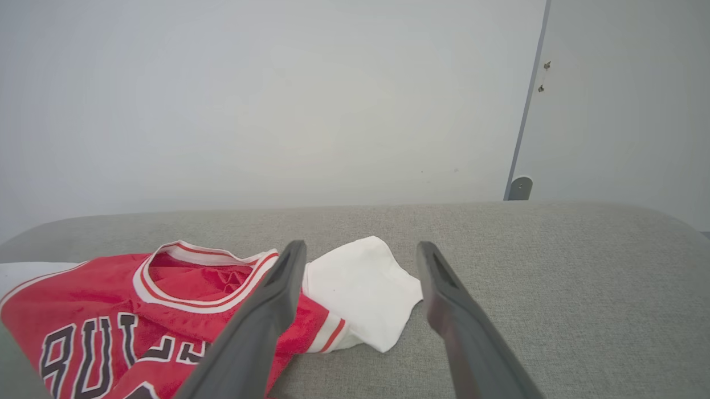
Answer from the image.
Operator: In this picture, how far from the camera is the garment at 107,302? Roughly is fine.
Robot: 9 inches
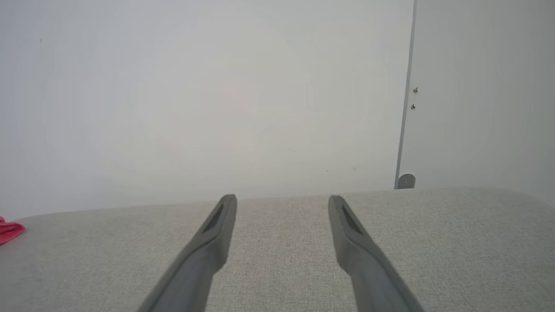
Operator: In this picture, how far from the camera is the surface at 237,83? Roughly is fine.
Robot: 20 inches
